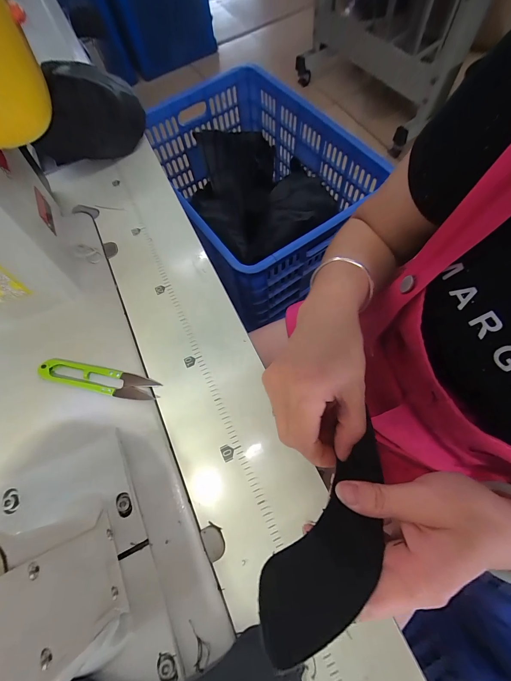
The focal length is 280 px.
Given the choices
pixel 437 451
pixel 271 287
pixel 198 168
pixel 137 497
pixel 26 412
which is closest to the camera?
pixel 137 497

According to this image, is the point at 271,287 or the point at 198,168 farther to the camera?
the point at 198,168

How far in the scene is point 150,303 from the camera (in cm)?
33.4

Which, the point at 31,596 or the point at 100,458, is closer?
the point at 31,596

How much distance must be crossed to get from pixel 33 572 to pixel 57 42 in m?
0.947

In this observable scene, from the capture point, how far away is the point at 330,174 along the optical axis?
29.20 inches

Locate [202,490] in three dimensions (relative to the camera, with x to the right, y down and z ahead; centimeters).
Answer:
(-4.7, 13.5, 25.5)

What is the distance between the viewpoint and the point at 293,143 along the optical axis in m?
0.792

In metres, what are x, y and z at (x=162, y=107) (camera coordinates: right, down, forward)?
(-0.233, -0.584, 0.713)

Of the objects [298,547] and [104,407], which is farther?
[104,407]

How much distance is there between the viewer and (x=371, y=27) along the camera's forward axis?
124.9 centimetres

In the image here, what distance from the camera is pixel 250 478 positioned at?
0.841 feet

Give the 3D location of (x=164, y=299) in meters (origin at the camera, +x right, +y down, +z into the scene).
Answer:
(-0.107, -0.049, 0.333)

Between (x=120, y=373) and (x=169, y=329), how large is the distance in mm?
68

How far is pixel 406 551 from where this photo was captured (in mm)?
155

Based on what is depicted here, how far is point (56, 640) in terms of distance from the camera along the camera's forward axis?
13.8 centimetres

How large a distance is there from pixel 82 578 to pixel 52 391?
17.4cm

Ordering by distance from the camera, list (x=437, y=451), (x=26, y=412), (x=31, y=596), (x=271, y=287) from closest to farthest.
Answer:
1. (x=31, y=596)
2. (x=26, y=412)
3. (x=437, y=451)
4. (x=271, y=287)

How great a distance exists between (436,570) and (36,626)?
195 millimetres

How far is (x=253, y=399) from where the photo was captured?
0.279m

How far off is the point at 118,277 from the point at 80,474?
217 mm

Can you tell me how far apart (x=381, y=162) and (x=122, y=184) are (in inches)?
21.58

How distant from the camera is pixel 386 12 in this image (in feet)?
4.000
